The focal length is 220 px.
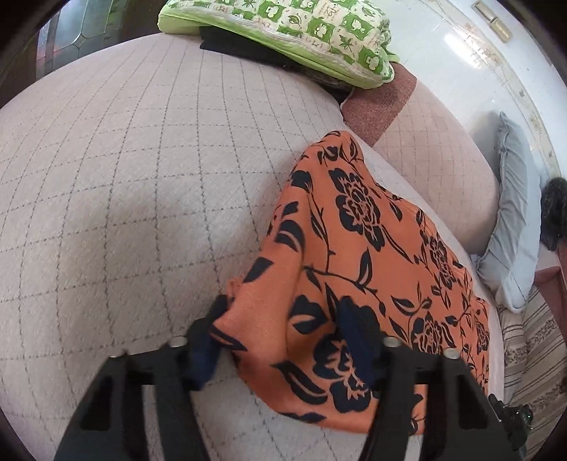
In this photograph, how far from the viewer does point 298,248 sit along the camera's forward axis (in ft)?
0.38

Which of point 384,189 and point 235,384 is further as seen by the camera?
point 384,189

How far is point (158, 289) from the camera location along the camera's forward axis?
4.33 inches

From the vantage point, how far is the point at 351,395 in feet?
0.35

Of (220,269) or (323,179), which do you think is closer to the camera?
(220,269)

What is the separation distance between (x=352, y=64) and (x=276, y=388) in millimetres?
431

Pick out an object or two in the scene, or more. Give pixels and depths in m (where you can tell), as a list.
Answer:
- green patterned pillow (284, 31)
- pink quilted cushion (436, 163): 0.397 m
- grey-blue pillow (513, 230)
- pale quilted bed cover (123, 195): 0.122 m

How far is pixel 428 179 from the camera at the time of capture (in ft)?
1.40

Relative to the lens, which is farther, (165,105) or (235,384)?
(165,105)

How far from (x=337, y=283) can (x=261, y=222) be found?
0.242 feet

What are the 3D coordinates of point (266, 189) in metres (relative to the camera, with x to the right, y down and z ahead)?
(-0.014, -0.047, 0.187)

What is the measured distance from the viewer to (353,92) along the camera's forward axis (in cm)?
40.3

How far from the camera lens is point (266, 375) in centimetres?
8.6

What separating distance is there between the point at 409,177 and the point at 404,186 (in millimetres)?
91

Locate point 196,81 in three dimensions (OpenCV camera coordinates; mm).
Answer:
(-123, -232, 231)

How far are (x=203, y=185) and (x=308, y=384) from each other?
0.15 meters

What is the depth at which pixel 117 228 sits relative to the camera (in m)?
0.11

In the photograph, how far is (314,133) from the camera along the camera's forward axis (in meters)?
0.29
